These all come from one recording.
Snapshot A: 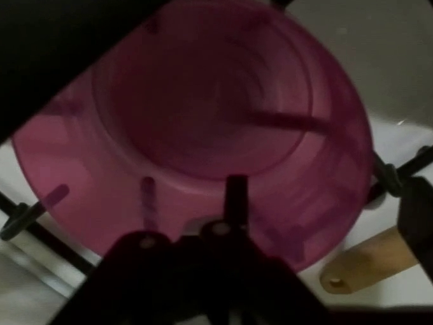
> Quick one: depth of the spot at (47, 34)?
about 10.4 centimetres
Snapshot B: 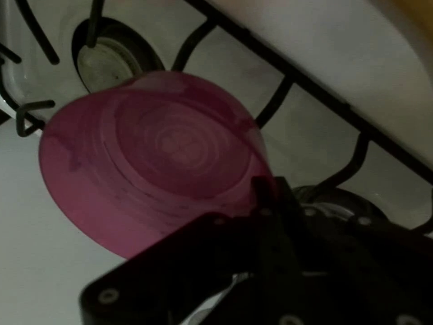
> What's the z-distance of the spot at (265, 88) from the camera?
about 21.0 centimetres
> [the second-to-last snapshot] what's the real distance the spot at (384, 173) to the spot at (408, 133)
about 2.4 centimetres
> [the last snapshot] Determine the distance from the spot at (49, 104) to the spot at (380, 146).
about 28.4 centimetres
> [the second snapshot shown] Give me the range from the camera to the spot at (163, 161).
about 19.9 centimetres
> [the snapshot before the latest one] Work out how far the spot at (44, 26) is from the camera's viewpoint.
about 10.4 centimetres
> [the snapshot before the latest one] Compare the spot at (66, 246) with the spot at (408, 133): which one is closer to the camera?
the spot at (408, 133)
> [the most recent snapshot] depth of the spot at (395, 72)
about 16.9 centimetres
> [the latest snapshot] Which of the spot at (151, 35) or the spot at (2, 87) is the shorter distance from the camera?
the spot at (151, 35)
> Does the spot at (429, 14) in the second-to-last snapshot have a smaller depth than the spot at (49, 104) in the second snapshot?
yes
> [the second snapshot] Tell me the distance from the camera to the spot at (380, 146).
about 19.5 centimetres
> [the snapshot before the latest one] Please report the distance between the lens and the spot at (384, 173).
about 22.5 centimetres
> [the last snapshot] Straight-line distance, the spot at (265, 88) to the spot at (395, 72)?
about 7.2 centimetres
